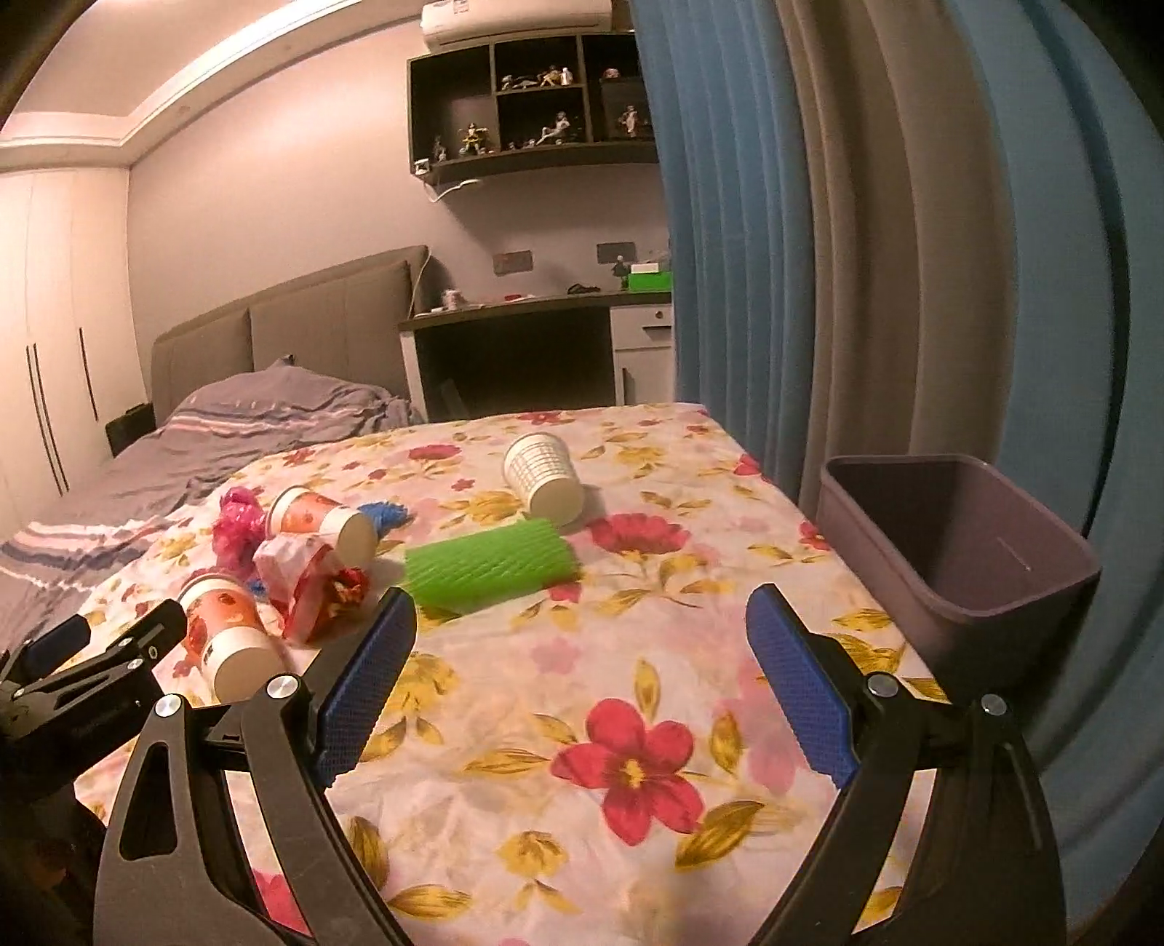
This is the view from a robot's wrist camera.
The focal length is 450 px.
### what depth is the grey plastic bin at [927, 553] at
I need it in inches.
15.8 inches

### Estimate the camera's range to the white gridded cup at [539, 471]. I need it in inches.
15.2 inches

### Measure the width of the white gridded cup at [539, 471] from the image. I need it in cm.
5.5 centimetres

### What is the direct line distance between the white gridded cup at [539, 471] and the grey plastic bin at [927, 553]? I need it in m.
0.448 metres

